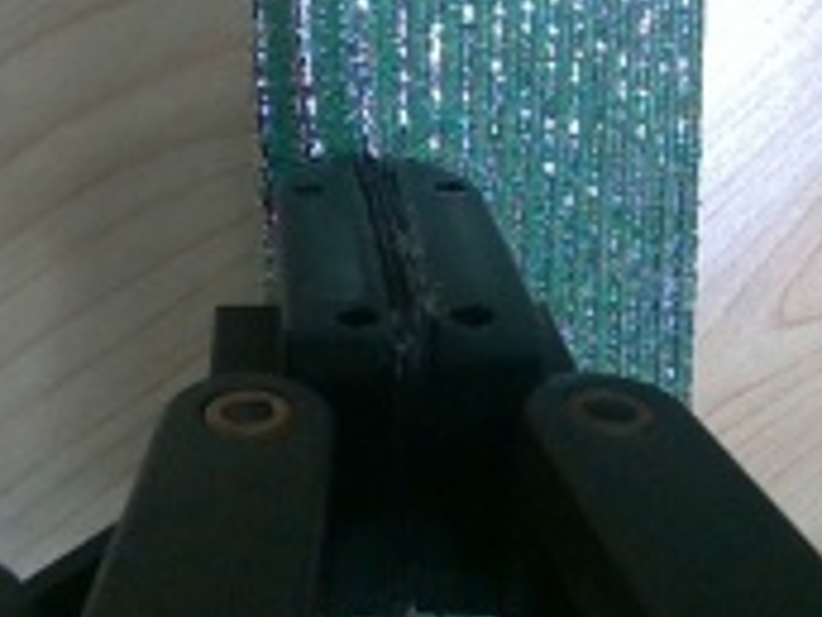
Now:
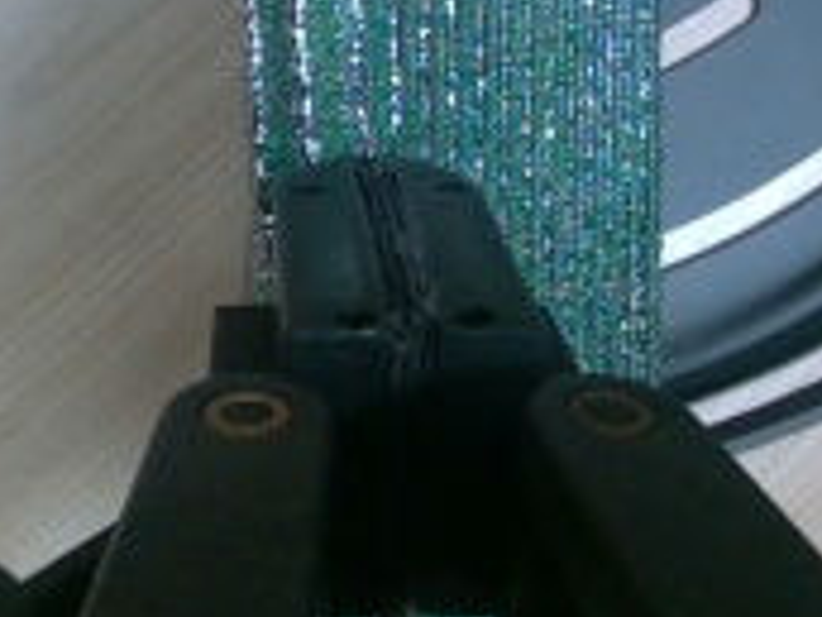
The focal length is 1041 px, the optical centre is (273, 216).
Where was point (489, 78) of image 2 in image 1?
moved
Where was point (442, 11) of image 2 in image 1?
moved
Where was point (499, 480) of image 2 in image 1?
on the gripper
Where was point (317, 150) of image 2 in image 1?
moved
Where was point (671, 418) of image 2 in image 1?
on the gripper
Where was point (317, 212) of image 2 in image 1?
on the gripper
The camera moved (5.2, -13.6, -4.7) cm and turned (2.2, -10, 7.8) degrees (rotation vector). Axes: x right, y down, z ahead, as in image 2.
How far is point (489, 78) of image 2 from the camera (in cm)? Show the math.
Same point in image 1: it moved, so can't triangulate
Depth by eye ≈ 15.4 cm
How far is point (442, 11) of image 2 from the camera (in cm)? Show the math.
Same point in image 1: it moved, so can't triangulate
Depth by eye ≈ 14.4 cm
